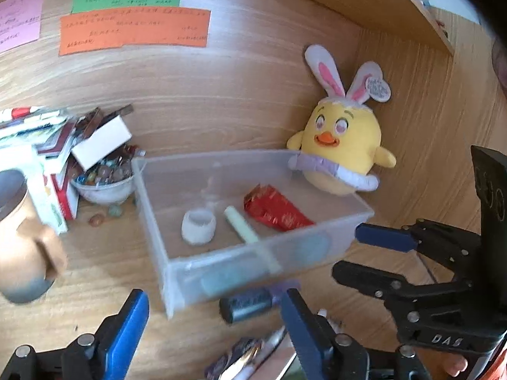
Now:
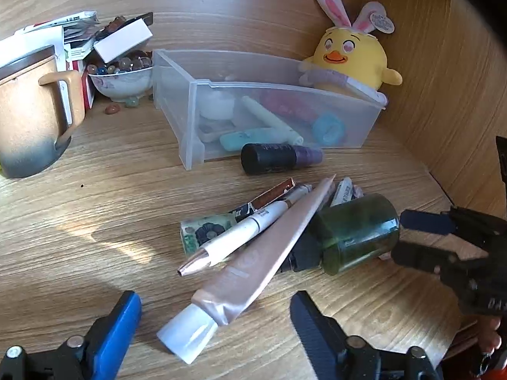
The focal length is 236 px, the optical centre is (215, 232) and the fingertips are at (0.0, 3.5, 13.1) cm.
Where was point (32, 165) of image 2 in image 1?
[26, 297]
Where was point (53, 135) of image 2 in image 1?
[41, 273]
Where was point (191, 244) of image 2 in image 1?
out of view
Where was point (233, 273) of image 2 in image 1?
out of view
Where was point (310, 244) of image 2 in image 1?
out of view
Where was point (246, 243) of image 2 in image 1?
out of view
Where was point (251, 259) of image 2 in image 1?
out of view
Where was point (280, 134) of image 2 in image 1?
[260, 265]
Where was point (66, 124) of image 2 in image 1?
[52, 262]
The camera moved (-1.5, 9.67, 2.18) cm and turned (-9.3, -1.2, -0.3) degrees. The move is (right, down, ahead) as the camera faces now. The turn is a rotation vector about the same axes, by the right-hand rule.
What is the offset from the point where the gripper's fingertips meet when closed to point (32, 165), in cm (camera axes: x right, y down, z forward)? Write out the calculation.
In image 1: (26, 297)
Lens distortion: too large to triangulate
Depth by eye: about 16.3 cm
Right of the camera: about -17.0 cm
Down from the camera: about -6.2 cm
From the fingertips = (right, down, depth) - fingertips = (-17.0, -6.2, 16.3) - (0.0, 3.5, 13.1) = (-17.0, -9.7, 3.2) cm
Between the fingers? no
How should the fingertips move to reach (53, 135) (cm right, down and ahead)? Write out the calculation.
In image 1: (41, 273)
Lens distortion: too large to triangulate
Depth by eye: about 16.4 cm
Right of the camera: about -14.7 cm
Down from the camera: about -8.8 cm
From the fingertips = (right, down, depth) - fingertips = (-14.7, -8.8, 16.4) - (0.0, 3.5, 13.1) = (-14.7, -12.3, 3.3) cm
Between the fingers? no
